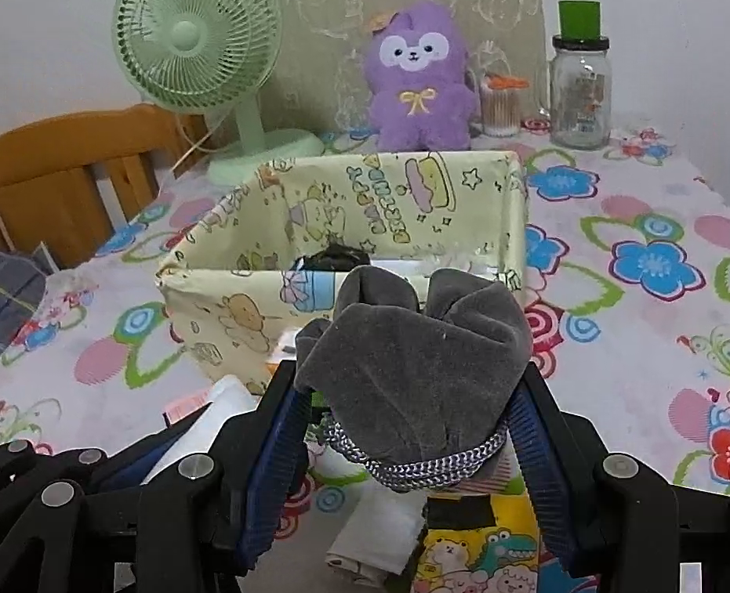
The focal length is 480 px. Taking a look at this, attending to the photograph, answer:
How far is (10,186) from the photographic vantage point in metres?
0.88

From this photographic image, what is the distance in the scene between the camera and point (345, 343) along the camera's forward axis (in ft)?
0.34

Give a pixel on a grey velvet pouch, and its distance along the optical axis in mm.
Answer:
[419, 365], 99 mm

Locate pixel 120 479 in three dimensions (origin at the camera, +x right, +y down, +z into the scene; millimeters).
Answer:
(-64, 48, 108)

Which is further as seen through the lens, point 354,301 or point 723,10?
point 723,10

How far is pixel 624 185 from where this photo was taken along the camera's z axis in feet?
1.46

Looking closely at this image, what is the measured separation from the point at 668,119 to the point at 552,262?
468 mm

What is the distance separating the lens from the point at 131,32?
1.511 feet

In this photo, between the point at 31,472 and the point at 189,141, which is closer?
the point at 31,472

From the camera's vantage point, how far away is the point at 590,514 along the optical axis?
68 mm

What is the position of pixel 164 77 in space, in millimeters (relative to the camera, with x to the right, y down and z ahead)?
(-240, -248, 487)

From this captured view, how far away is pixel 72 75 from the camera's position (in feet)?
2.39

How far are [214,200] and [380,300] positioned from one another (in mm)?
522

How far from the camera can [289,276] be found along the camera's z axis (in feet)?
0.73

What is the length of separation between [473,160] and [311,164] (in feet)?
0.39

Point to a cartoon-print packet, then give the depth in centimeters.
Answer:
(478,576), 16.6 centimeters

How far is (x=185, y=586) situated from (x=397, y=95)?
582mm

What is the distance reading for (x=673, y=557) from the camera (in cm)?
5.2

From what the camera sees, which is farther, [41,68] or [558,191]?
[41,68]
